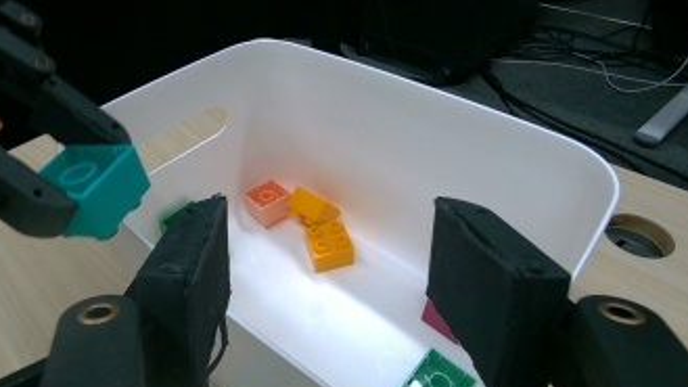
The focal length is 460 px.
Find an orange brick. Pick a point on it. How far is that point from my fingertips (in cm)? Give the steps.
Where the fingertips would meet: at (328, 226), depth: about 11.2 cm
Orange brick: at (331, 247), depth: about 34.9 cm
Forward = object depth - fingertip depth = 34.9 - 11.2 = 23.7 cm
Right of the fingertips: about 2.1 cm
Down from the fingertips: about 3.0 cm
Straight-line distance = sqrt(forward^2 + right^2 + down^2) = sqrt(23.7^2 + 2.1^2 + 3.0^2) = 24.0 cm
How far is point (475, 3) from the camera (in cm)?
154.8
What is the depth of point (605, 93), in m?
1.683
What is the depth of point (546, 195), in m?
0.247
